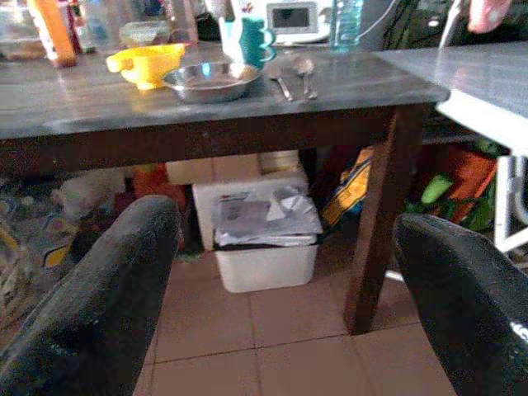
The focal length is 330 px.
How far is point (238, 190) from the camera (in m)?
1.082
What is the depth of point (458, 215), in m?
1.086
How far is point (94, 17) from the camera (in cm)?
82.2
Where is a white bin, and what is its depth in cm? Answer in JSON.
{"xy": [252, 270], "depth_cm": 101.8}
